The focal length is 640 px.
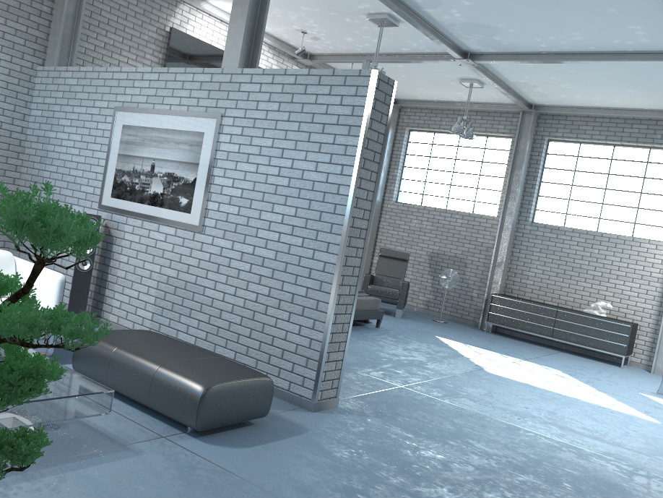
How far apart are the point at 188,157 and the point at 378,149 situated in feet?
5.92

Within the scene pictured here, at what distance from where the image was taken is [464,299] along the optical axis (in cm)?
1181

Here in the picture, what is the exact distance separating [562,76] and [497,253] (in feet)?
11.0

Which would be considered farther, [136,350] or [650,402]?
[650,402]

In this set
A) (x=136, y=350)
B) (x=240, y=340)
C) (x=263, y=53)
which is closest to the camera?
(x=136, y=350)

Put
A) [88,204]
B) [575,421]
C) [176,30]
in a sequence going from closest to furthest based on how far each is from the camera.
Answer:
[575,421], [88,204], [176,30]

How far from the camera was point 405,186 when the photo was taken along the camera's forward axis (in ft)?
42.4

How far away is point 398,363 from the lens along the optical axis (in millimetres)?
6993

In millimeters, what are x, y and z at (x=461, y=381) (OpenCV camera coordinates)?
(1349, 1376, 6623)

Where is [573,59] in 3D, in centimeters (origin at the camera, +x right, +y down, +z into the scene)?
(300, -235, 797)

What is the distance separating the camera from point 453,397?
5.87 meters

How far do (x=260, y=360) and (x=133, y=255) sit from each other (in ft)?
5.91

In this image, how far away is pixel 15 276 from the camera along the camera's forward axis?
1.51 metres

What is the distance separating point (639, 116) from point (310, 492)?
29.7 ft

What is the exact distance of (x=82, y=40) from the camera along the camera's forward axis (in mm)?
7528

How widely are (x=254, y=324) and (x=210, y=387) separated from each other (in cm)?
135

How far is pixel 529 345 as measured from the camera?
34.1 feet

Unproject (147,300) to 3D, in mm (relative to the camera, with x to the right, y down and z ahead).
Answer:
(-1665, 465, 5795)

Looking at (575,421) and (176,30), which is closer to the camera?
(575,421)

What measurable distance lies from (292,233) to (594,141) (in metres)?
7.69

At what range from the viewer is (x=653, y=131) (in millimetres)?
10179

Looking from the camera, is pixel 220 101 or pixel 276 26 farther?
pixel 276 26

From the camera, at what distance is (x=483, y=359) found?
27.0 ft
